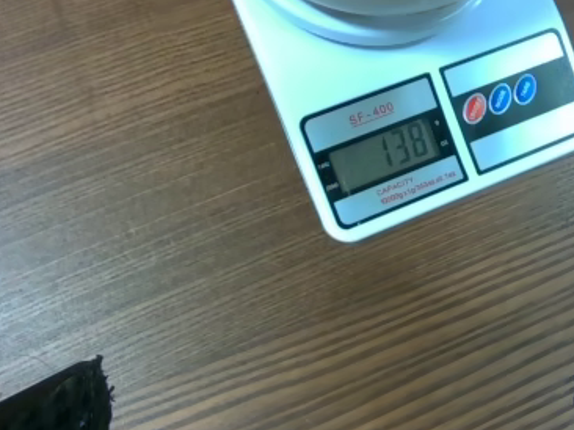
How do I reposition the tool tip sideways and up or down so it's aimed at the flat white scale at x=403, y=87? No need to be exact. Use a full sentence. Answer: In the wrist camera view, aligning the jaws with the flat white scale at x=403, y=87 takes a move of 1 inch right and 1 inch up.
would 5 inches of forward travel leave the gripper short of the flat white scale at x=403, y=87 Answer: Yes
